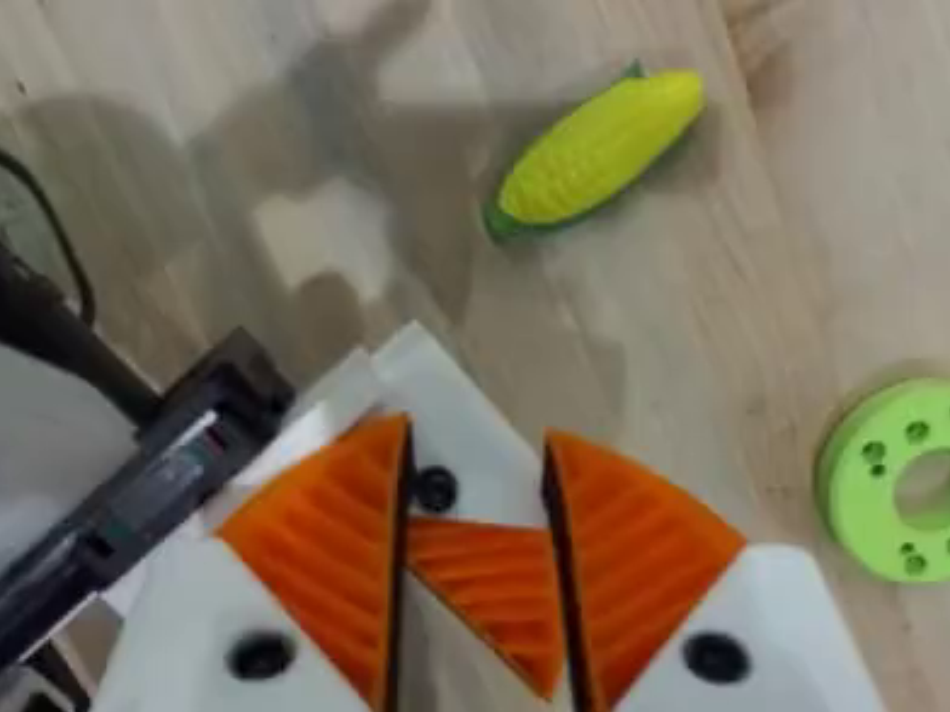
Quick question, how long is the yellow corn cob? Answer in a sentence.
At full length, the yellow corn cob measures close to 0.093 m.
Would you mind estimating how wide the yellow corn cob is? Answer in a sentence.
Side to side, the width of the yellow corn cob is about 0.034 m.
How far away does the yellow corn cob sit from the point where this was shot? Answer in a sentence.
The yellow corn cob has a depth from the camera of 0.315 m.
